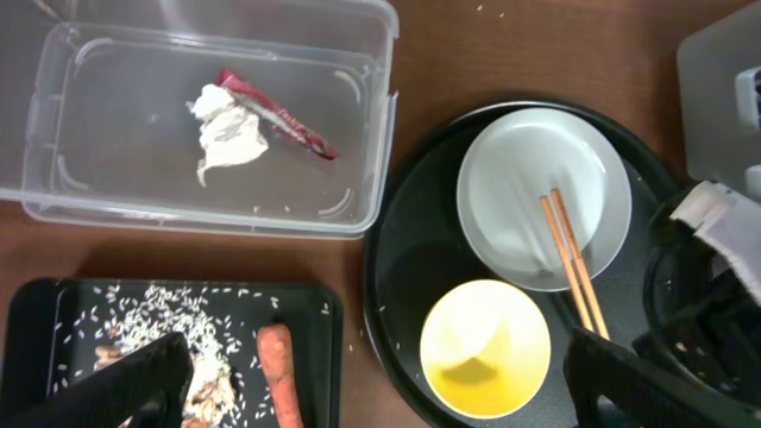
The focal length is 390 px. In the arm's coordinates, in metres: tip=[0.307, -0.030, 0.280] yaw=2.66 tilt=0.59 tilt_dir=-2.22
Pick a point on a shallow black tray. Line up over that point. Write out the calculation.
Shallow black tray: at (51, 301)
Spot straight below the gripper: (347, 284)
Error right in the picture ≈ -0.262 m
Error up in the picture ≈ -0.016 m
Picture right, in the arm's axes = (cos(yaw), sin(yaw)) = (cos(2.66), sin(2.66)) = (-0.886, 0.463)
Picture up, in the arm's axes = (-sin(yaw), cos(yaw)) = (-0.463, -0.886)
Move = error right × picture right + error up × picture up = -0.262 × (-0.886, 0.463) + (-0.016) × (-0.463, -0.886) = (0.240, -0.107) m
Goal = tip + move = (0.307, -0.030) + (0.240, -0.107) = (0.547, -0.137) m
Distance to move = √(0.240² + (-0.107)²) = 0.263 m
Lined up before moving (within 0.02 m)? 0.263 ≥ 0.02, so no
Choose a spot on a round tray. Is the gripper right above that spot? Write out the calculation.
Round tray: at (421, 260)
Spot straight below the gripper: (347, 284)
Error right in the picture ≈ 0.073 m
Error up in the picture ≈ 0.024 m
Picture right, in the arm's axes = (cos(yaw), sin(yaw)) = (cos(2.66), sin(2.66)) = (-0.886, 0.463)
Picture up, in the arm's axes = (-sin(yaw), cos(yaw)) = (-0.463, -0.886)
Move = error right × picture right + error up × picture up = 0.073 × (-0.886, 0.463) + 0.024 × (-0.463, -0.886) = (-0.076, 0.013) m
Goal = tip + move = (0.307, -0.030) + (-0.076, 0.013) = (0.231, -0.017) m
Distance to move = √((-0.076)² + 0.013²) = 0.077 m
Lined up (within 0.02 m)? 0.077 ≥ 0.02, so no
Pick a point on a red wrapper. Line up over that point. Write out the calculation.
Red wrapper: at (252, 99)
Spot straight below the gripper: (347, 284)
Error right in the picture ≈ -0.092 m
Error up in the picture ≈ 0.169 m
Picture right, in the arm's axes = (cos(yaw), sin(yaw)) = (cos(2.66), sin(2.66)) = (-0.886, 0.463)
Picture up, in the arm's axes = (-sin(yaw), cos(yaw)) = (-0.463, -0.886)
Move = error right × picture right + error up × picture up = -0.092 × (-0.886, 0.463) + 0.169 × (-0.463, -0.886) = (0.003, -0.192) m
Goal = tip + move = (0.307, -0.030) + (0.003, -0.192) = (0.310, -0.222) m
Distance to move = √(0.003² + (-0.192)²) = 0.192 m
Lined up before moving (within 0.02 m)? 0.192 ≥ 0.02, so no
